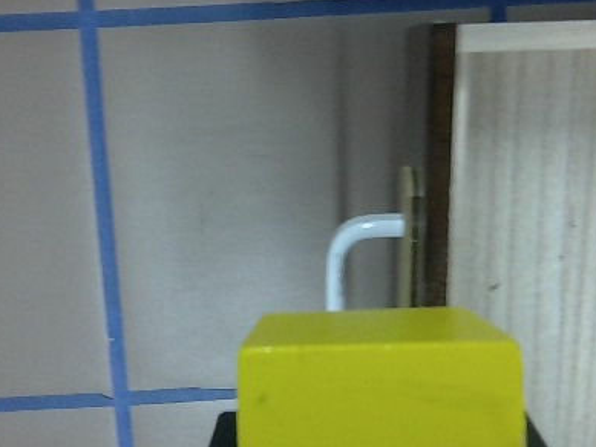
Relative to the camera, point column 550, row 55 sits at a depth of 12.9 inches.
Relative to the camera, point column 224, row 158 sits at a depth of 17.4 inches.
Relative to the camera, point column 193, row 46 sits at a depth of 16.6 inches.
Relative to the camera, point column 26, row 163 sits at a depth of 17.4 inches.
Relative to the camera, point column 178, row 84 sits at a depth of 16.8 inches.
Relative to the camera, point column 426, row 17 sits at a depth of 16.3 inches.
